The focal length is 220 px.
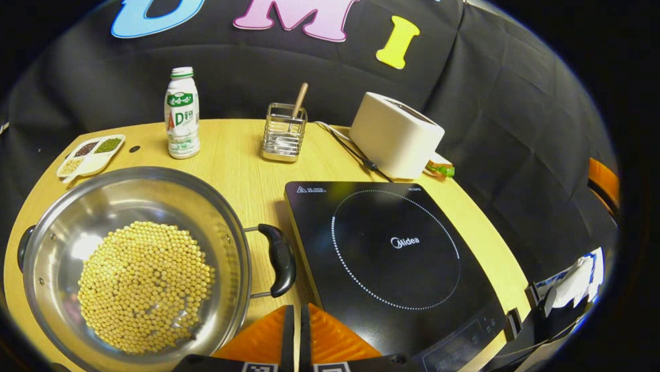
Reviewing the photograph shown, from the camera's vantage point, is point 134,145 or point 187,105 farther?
point 134,145

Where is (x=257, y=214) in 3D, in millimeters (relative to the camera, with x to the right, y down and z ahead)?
(-103, 46, 290)

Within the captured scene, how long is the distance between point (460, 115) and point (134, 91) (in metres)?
1.198

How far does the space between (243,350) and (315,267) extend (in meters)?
0.130

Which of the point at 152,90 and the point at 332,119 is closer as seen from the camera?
the point at 152,90

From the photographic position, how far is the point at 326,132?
60.4 centimetres

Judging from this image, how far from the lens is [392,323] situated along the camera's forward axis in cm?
16.1

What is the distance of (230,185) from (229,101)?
0.409 meters

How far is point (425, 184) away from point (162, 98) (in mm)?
780

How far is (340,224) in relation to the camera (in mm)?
247

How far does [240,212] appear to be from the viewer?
0.284m

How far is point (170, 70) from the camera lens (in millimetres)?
402

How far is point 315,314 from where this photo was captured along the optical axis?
0.112 metres

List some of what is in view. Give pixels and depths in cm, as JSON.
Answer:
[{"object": "black induction cooktop", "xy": [396, 259], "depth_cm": 22.7}]

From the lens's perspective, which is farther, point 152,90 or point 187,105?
point 152,90

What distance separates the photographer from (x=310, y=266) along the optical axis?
0.192 meters

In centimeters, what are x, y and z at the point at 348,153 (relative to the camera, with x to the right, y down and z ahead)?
(4.7, -9.2, 52.5)

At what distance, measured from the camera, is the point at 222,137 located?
0.446m
